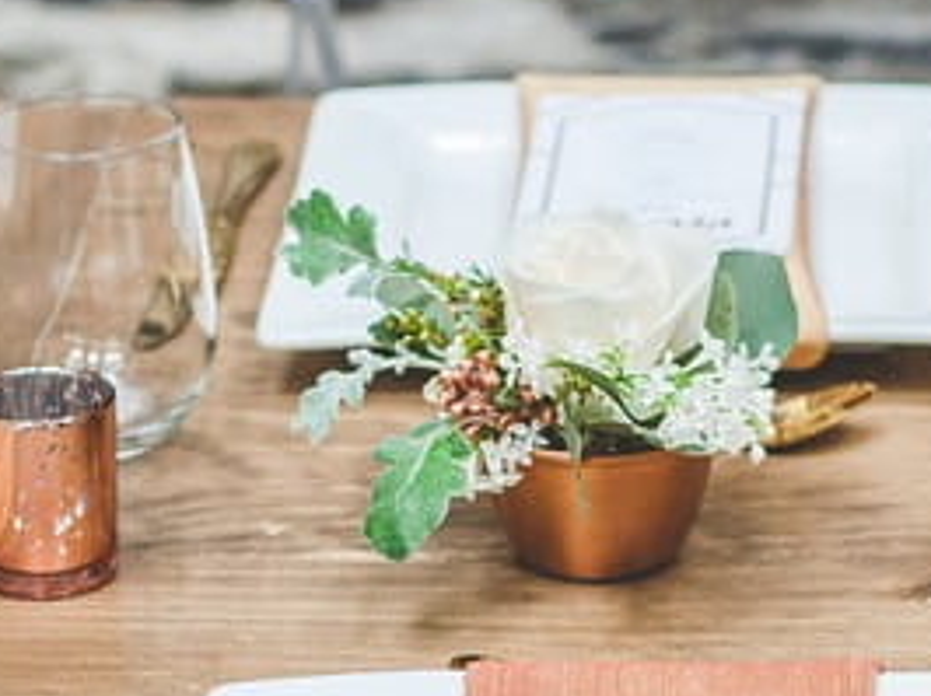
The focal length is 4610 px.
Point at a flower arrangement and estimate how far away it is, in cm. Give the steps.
Location: (544, 354)
Endpoints: (302, 393), (792, 337)
Size in the image = √((792 − 302)² + (393 − 337)²) = 493 px
Real size ≈ 15.6 cm
Distance from the camera = focal length × real size / size in the image = 4610 × 15.6 / 493 = 145.9 cm
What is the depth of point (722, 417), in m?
1.453
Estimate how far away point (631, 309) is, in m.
1.446
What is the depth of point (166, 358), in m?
1.613
